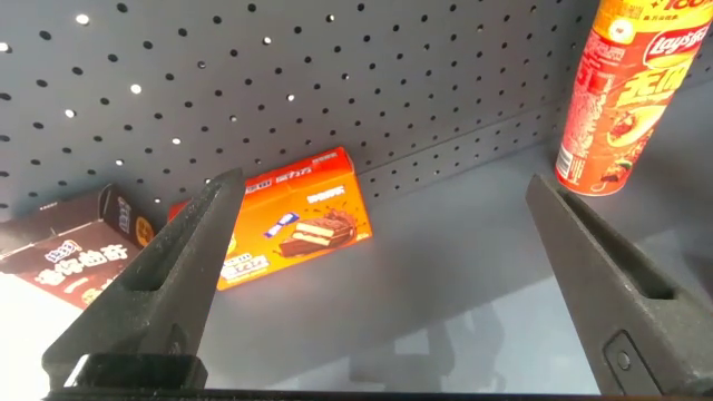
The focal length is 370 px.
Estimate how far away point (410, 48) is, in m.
0.313
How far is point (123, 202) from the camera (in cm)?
31.2
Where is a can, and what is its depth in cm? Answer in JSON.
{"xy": [647, 35], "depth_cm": 25.5}
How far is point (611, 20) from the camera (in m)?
0.264
